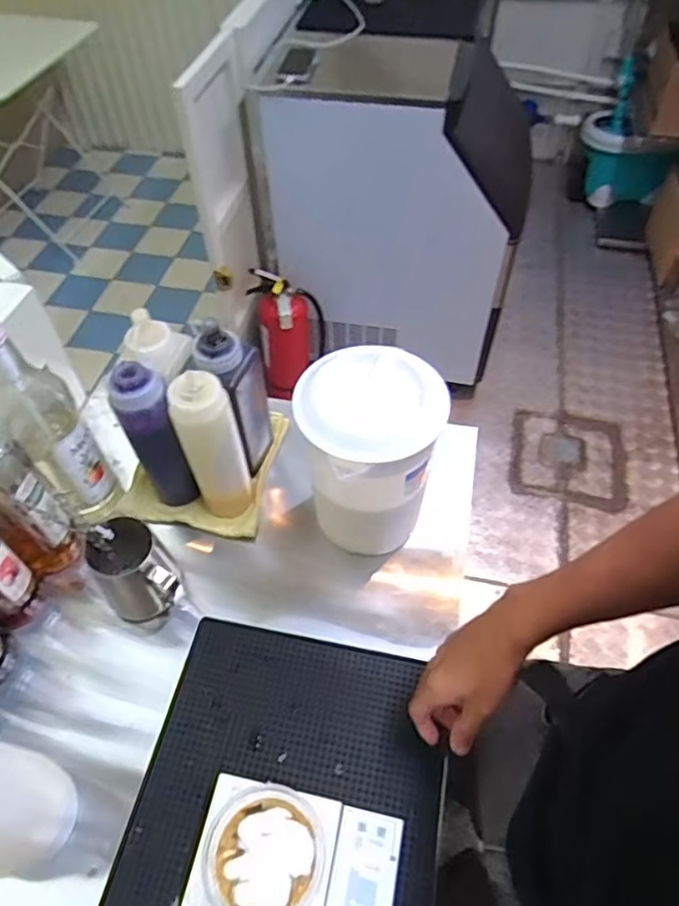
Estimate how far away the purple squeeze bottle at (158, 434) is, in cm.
71.7
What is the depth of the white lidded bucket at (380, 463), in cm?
69.3
